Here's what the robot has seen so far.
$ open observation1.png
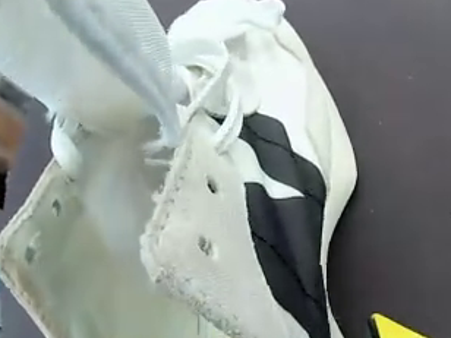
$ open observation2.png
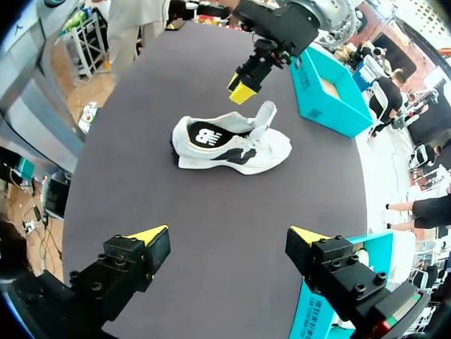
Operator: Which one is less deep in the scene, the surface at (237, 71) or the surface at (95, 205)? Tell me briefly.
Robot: The surface at (237, 71), by the look of it.
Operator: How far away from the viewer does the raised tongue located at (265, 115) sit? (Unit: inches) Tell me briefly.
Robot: Looks like 11.8 in.
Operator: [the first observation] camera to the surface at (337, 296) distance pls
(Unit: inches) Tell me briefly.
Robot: Somewhere near 5.2 in.
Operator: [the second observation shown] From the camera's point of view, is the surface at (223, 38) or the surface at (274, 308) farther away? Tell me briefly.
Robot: The surface at (223, 38).
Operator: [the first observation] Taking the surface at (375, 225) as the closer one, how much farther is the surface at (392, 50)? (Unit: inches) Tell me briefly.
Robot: 1.2 in more distance.
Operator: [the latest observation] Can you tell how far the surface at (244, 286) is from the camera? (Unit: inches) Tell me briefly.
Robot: Looks like 12.2 in.
